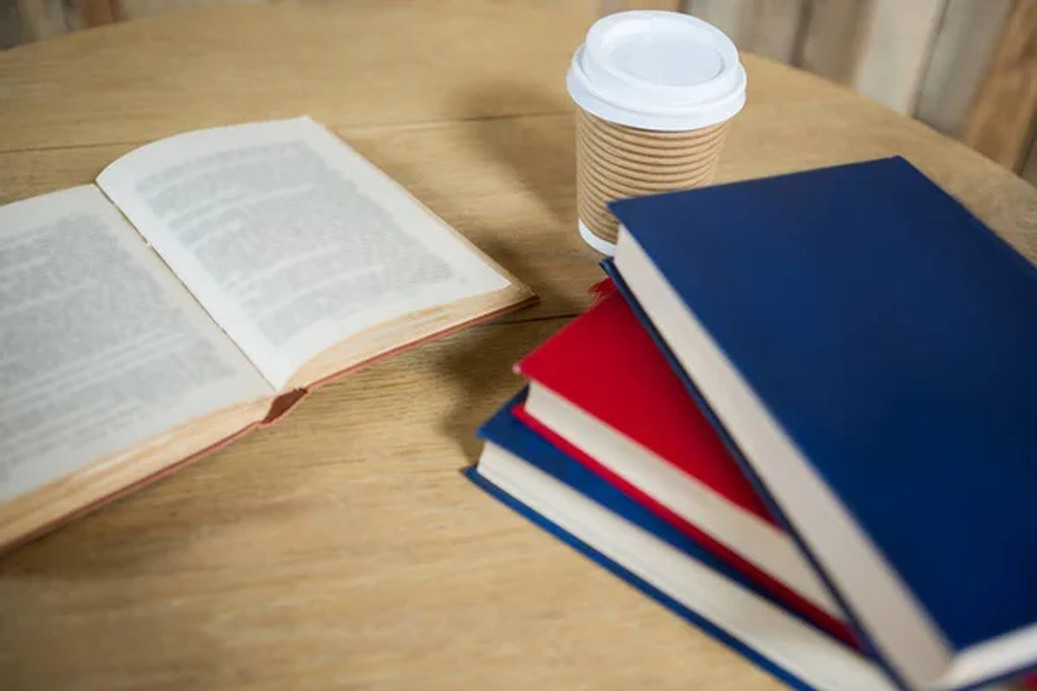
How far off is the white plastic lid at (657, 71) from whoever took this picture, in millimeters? Looks like 681 millimeters.
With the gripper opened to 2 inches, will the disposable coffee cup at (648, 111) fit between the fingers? No
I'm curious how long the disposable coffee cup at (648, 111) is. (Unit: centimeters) My estimate is 11.8 centimeters.
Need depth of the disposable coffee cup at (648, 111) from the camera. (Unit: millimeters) 665 millimeters.
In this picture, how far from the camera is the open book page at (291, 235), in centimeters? It's roughly 70.6 centimeters from the lens.
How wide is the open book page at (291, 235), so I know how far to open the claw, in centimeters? It measures about 11.7 centimeters.
